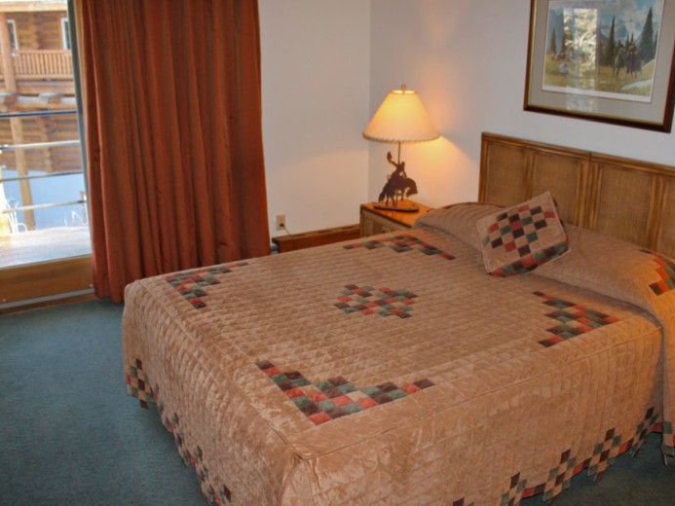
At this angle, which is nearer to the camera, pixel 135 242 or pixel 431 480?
pixel 431 480

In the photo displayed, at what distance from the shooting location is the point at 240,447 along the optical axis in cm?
201

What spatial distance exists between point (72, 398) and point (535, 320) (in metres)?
2.10

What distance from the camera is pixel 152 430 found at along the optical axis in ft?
9.61

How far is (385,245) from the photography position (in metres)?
3.46

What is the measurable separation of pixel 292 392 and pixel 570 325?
3.58ft

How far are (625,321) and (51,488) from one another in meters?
2.23

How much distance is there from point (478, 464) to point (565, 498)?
2.01ft

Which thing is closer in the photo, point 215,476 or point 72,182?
point 215,476

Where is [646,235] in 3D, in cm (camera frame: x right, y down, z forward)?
(141, -8, 313)

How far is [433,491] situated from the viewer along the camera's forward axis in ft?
6.59

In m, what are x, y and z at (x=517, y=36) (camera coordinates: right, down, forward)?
(0.94, -1.13, 3.59)

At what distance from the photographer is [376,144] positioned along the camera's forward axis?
4.92m

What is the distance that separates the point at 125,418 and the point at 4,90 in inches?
80.7

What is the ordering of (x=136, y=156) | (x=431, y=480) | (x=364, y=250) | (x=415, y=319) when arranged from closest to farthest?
(x=431, y=480) < (x=415, y=319) < (x=364, y=250) < (x=136, y=156)

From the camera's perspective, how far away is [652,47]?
297cm

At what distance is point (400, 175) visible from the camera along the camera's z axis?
4.20m

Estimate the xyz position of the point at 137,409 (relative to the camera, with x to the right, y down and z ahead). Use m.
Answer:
(-0.90, 0.70, 3.09)

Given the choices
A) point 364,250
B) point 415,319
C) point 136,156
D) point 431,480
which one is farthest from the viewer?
point 136,156

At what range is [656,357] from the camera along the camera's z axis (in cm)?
254

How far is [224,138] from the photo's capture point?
4249 millimetres

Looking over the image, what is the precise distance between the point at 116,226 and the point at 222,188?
2.26 ft

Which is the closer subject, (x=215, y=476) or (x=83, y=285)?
(x=215, y=476)
